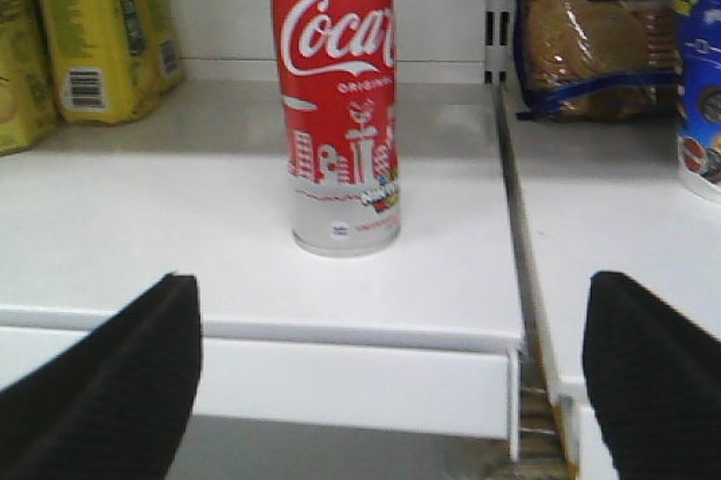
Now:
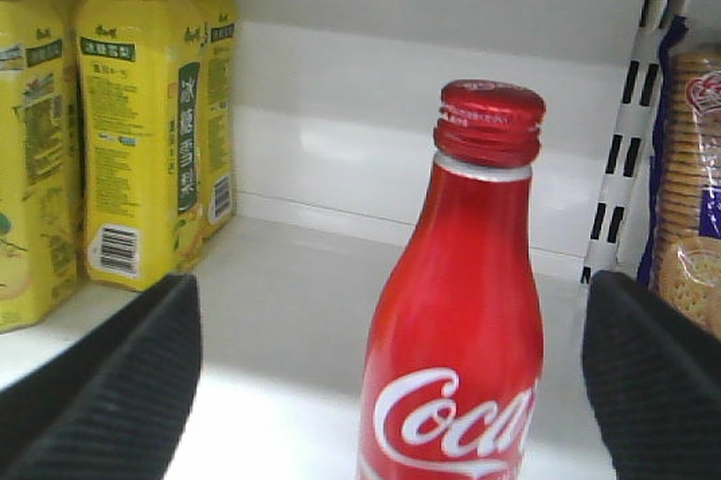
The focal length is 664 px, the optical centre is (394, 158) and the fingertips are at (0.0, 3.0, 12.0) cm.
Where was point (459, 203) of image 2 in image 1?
out of view
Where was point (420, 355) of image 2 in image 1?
out of view
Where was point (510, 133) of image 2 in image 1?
out of view
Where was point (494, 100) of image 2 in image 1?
out of view
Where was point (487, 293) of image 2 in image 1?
out of view
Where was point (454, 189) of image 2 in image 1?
out of view
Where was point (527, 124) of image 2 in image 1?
out of view
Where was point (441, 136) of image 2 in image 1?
out of view
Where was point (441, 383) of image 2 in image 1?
[317, 3]
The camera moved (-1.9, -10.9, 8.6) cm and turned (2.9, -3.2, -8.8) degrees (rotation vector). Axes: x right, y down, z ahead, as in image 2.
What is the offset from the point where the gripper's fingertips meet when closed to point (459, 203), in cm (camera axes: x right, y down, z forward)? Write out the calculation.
In image 1: out of view, so can't triangulate
Estimated depth ≈ 17.3 cm
Right of the camera = (x - centre x) · depth / focal length = (459 - 394) · 17.3 / 664 = 1.7 cm
Down from the camera = (y - centre y) · depth / focal length = (203 - 158) · 17.3 / 664 = 1.2 cm
Offset = (right, down, depth) - fingertips = (1.7, 1.2, 17.3) - (0.0, 3.0, 12.0) = (1.7, -1.8, 5.3) cm
Between the fingers? no
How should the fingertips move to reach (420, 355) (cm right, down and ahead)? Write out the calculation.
In image 1: out of view, so can't triangulate
Estimated depth ≈ 17.7 cm
Right of the camera = (x - centre x) · depth / focal length = (420 - 394) · 17.7 / 664 = 0.7 cm
Down from the camera = (y - centre y) · depth / focal length = (355 - 158) · 17.7 / 664 = 5.3 cm
Offset = (right, down, depth) - fingertips = (0.7, 5.3, 17.7) - (0.0, 3.0, 12.0) = (0.7, 2.3, 5.7) cm
Between the fingers? no
